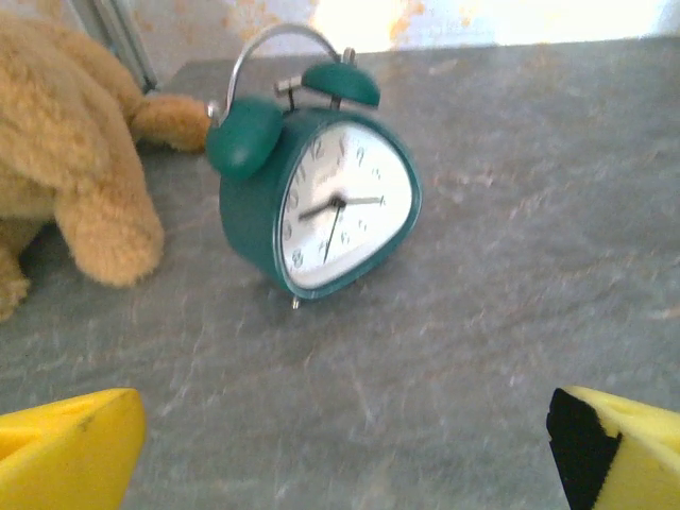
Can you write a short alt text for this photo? Twin-bell alarm clock beside a plush toy on a gray surface
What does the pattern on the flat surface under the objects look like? It is gray with lighter, streaky, marble-like veins.
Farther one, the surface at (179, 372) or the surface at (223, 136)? The surface at (179, 372)
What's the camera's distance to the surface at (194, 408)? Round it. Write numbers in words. Eighteen centimetres
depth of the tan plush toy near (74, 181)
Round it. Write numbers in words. Nineteen centimetres
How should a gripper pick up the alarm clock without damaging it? Grip it gently by the sides of its body, without pressing on the clear face or bending the bells.
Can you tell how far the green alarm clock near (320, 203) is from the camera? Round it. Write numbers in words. Eighteen centimetres
